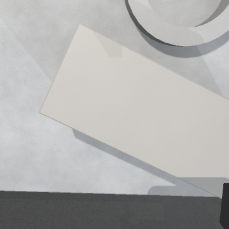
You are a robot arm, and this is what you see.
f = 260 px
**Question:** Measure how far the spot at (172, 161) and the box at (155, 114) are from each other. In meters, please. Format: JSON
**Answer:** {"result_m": 0.036}

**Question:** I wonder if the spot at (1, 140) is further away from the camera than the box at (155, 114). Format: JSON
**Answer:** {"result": true}

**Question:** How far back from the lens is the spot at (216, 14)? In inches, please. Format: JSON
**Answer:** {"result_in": 9.2}

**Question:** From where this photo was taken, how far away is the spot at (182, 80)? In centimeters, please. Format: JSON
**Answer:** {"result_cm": 17.3}

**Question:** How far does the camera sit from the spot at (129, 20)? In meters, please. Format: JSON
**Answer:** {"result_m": 0.243}

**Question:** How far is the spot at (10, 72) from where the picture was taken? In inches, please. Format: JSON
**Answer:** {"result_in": 9.9}

